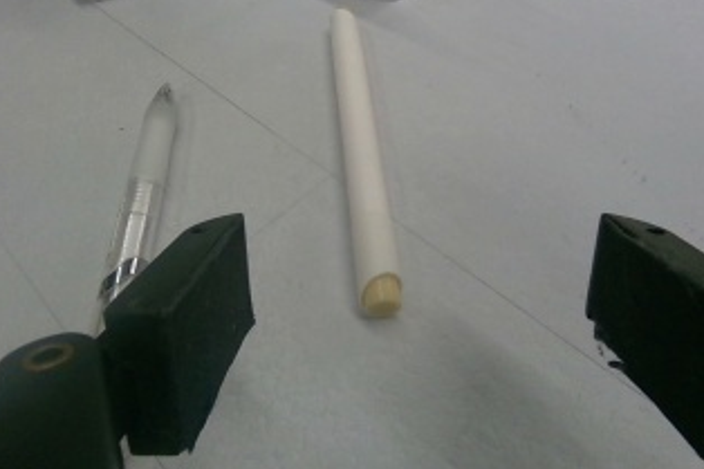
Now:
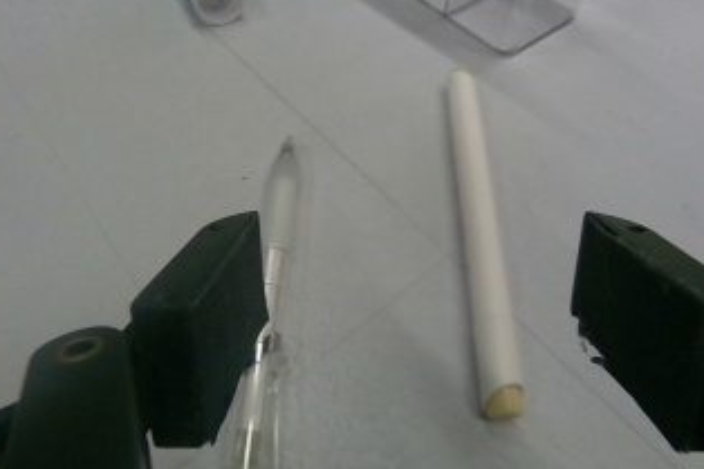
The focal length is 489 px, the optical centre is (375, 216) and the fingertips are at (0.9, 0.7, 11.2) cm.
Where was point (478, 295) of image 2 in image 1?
[356, 201]
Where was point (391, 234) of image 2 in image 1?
[271, 161]
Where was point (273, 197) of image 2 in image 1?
[146, 137]
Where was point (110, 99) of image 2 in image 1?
out of view
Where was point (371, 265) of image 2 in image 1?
[249, 191]
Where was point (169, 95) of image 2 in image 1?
[47, 64]
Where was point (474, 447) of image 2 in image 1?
[354, 347]
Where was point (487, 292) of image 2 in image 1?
[364, 197]
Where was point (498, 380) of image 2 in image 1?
[372, 273]
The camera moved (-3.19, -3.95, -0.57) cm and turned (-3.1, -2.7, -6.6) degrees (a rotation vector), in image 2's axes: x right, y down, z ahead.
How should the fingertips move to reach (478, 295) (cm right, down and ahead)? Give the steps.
In image 1: (356, 201)
Lens distortion: small
With the camera's turn undone = (356, 201) rotated by (3.1, 2.7, 6.6) degrees = (382, 174)
Parallax in y = 174 - 295 = -121 px
Pixels from centre = 174 - 216 = -42 px
Depth = (focal length · move down - pixels from centre · move ahead) / parallax = (489 · (-3.95) - (-42) · (-0.57)) / (-121) = (-1931.55 - 23.94) / (-121) = -1955.49 / (-121) = 16.2 cm
Right of the camera = (x - centre x) · depth / focal length = (478 - 375) · 16.2 / 489 = 3.4 cm
Down from the camera = (y - centre y) · depth / focal length = (295 - 216) · 16.2 / 489 = 2.6 cm
Offset = (right, down, depth) - fingertips = (3.4, 2.6, 16.2) - (0.9, 0.7, 11.2) = (2.5, 1.9, 5.0) cm
Would the fingertips close on that exact spot? no
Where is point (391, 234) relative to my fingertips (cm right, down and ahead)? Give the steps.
In image 1: (271, 161)
Lens distortion: small
With the camera's turn undone = (271, 161) rotated by (3.1, 2.7, 6.6) degrees = (303, 124)
Parallax in y = 124 - 234 = -110 px
Pixels from centre = 124 - 216 = -92 px
Depth = (focal length · move down - pixels from centre · move ahead) / parallax = (489 · (-3.95) - (-92) · (-0.57)) / (-110) = (-1931.55 - 52.44) / (-110) = -1983.99 / (-110) = 18.0 cm
Right of the camera = (x - centre x) · depth / focal length = (391 - 375) · 18.0 / 489 = 0.6 cm
Down from the camera = (y - centre y) · depth / focal length = (234 - 216) · 18.0 / 489 = 0.7 cm
Offset = (right, down, depth) - fingertips = (0.6, 0.7, 18.0) - (0.9, 0.7, 11.2) = (-0.3, 0.0, 6.8) cm
Would the fingertips close on that exact spot? no
